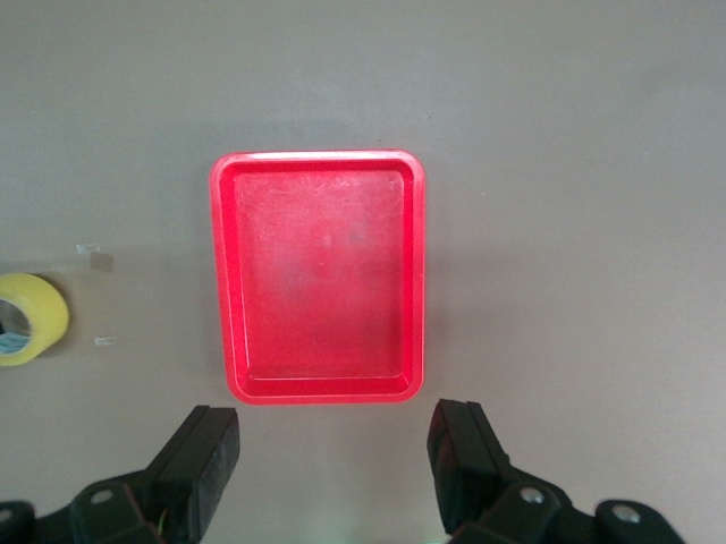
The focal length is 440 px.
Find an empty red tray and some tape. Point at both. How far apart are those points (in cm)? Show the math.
Empty red tray: pixel (323, 273), depth ≈ 58.7 cm
Tape: pixel (27, 319), depth ≈ 53.9 cm
Difference across the image ≈ 36.7 cm
Depth difference = 58.7 - 53.9 = 4.8 cm
Distance = √(difference across the image² + depth difference²) = √(36.7² + 4.8²) = 37.0 cm
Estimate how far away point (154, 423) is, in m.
0.64
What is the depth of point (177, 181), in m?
0.56
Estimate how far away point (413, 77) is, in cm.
53.8
